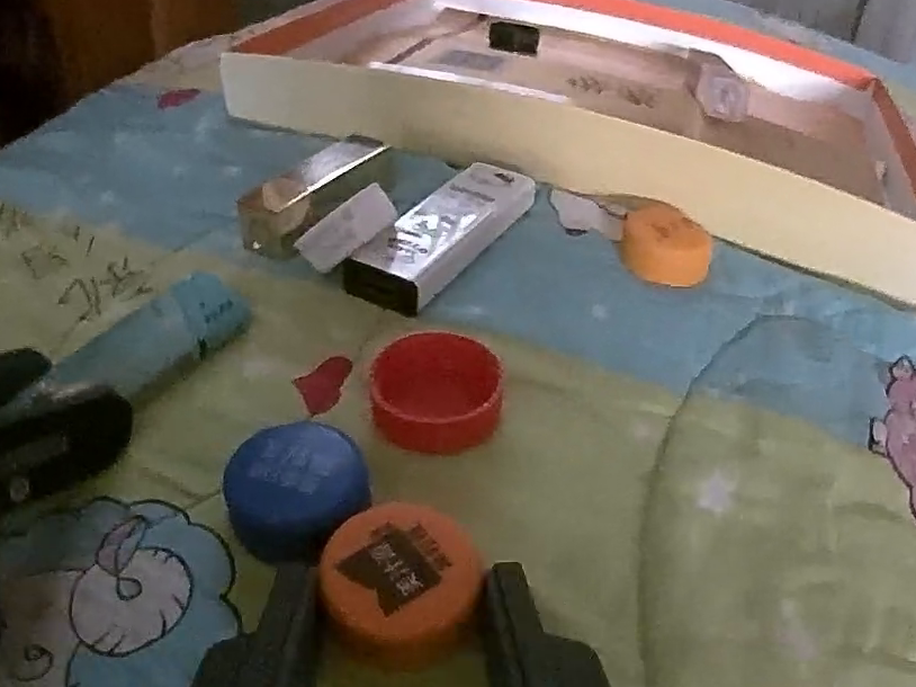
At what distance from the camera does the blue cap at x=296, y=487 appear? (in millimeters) 132 mm.
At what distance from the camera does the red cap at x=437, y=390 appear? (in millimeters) 162 mm.
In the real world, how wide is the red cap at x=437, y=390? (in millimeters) 31 mm.
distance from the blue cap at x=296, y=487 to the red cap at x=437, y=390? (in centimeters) 4.5 cm.
